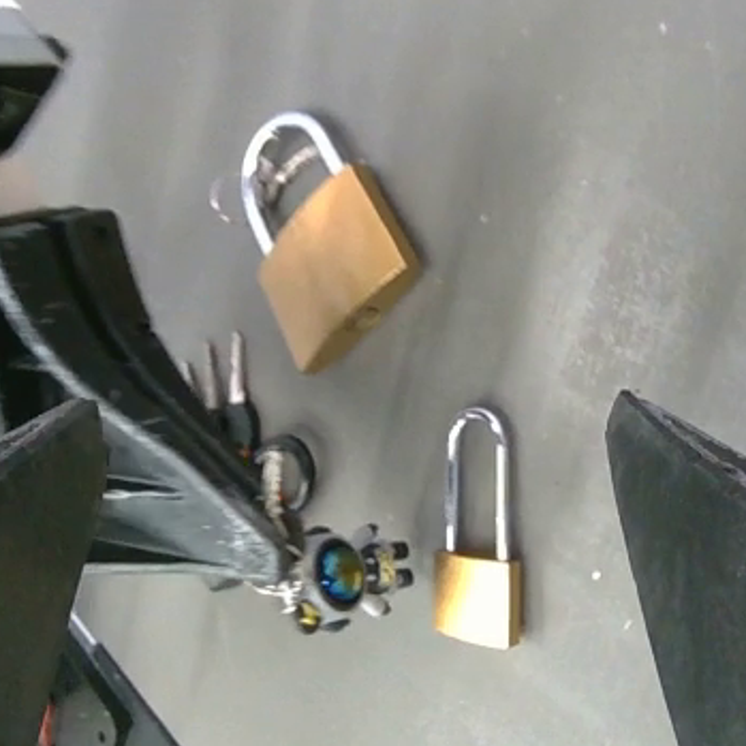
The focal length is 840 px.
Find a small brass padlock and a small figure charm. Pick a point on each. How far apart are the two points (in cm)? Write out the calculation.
Small brass padlock: at (477, 561), depth ≈ 26.4 cm
Small figure charm: at (340, 571), depth ≈ 24.7 cm
Difference across the image ≈ 4.2 cm
Depth difference = 26.4 - 24.7 = 1.7 cm
Total distance = sqrt(difference across the image^2 + depth difference^2) = sqrt(4.2^2 + 1.7^2) = 4.5 cm
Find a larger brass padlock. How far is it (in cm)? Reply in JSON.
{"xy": [332, 257], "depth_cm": 30.7}
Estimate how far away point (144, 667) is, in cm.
41.5
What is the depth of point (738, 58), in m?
0.225
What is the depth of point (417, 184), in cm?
30.1
